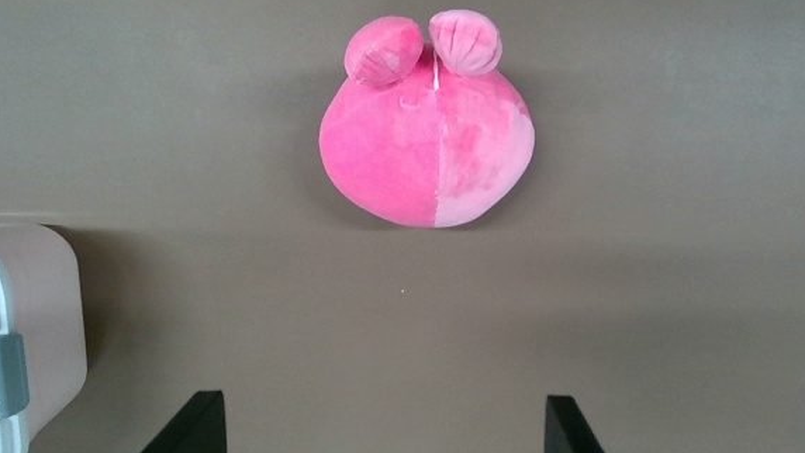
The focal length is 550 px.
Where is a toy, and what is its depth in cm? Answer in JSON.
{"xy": [425, 130], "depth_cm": 41.3}
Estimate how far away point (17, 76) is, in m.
0.536
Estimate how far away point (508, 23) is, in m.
0.541
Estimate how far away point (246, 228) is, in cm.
56.2
